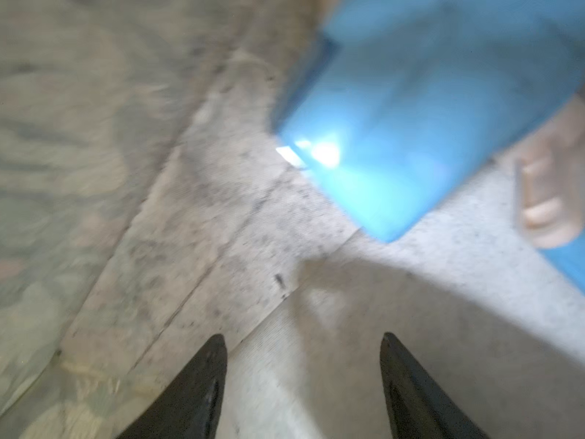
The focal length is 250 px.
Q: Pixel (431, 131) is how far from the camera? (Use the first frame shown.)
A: 6.5 cm
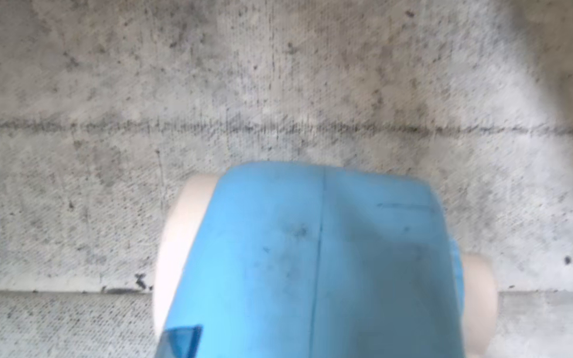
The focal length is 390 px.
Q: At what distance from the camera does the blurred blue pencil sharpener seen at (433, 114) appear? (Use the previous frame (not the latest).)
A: 6.4 cm
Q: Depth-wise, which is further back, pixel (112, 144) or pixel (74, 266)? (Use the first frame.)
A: pixel (74, 266)
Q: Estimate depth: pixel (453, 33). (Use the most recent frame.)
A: 16.3 cm
